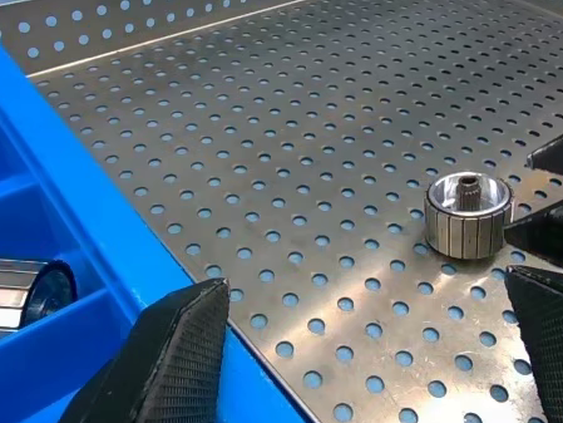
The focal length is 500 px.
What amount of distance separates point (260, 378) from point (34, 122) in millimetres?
114

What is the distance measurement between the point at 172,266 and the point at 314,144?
0.533ft

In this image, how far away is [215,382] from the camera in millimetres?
96

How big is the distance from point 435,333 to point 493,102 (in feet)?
0.588

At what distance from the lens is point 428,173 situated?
0.818ft

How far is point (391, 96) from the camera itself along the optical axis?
0.992 ft

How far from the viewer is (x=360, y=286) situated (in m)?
0.198

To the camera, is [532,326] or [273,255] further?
[273,255]

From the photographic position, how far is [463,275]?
200 mm

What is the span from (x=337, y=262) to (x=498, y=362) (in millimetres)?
74

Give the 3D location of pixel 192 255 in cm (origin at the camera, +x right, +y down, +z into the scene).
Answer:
(-3.7, 1.9, 21.2)

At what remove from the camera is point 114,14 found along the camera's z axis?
32.3 cm

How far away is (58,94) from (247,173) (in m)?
0.136

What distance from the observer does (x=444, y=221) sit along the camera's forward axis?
200 mm

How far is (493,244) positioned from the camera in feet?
0.654

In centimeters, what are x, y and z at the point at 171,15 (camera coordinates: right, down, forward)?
(-7.6, -13.6, 34.9)

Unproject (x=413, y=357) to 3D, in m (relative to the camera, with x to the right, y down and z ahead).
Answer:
(0.048, 0.053, 0.174)

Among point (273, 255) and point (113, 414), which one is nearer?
point (113, 414)

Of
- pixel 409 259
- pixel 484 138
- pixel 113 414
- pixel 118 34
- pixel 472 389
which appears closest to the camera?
pixel 113 414

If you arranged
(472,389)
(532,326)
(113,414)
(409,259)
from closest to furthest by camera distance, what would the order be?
(113,414)
(532,326)
(472,389)
(409,259)

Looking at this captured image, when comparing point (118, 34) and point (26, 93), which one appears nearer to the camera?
point (26, 93)

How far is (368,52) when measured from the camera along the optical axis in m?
0.343

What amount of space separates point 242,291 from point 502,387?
103 mm
